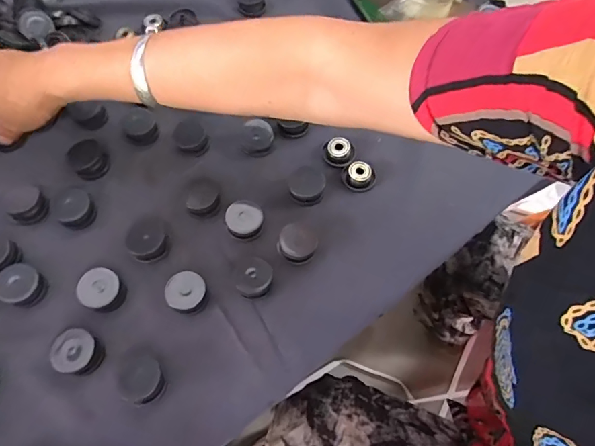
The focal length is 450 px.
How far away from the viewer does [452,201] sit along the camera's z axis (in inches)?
16.47

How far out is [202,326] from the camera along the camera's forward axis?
0.370m

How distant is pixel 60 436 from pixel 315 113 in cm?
29.9

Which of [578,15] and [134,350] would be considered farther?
[134,350]

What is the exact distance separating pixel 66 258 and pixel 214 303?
0.459ft

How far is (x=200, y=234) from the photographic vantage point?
1.334ft

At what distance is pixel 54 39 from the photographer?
48.9 centimetres

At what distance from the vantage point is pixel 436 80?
0.244 metres

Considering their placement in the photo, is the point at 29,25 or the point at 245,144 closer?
the point at 245,144

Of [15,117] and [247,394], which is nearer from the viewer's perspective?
[247,394]

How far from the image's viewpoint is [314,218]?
0.415m

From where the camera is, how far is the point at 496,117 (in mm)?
231

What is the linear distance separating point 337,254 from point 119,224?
7.92 inches

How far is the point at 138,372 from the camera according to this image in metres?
0.335

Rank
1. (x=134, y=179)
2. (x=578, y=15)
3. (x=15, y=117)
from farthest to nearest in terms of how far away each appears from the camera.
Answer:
(x=134, y=179) → (x=15, y=117) → (x=578, y=15)

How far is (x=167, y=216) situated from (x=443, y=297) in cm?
40.0

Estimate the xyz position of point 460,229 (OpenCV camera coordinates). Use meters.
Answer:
(0.151, 0.006, 0.412)

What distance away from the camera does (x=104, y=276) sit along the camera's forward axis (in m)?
0.374

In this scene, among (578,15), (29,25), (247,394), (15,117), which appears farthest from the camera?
(29,25)

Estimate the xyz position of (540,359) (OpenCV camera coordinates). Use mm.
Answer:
(137, 77, 252)

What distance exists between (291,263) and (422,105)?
0.188 meters

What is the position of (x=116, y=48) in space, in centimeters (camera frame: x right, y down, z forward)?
(-14.2, -13.7, 35.5)

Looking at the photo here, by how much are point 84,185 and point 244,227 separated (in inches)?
6.57
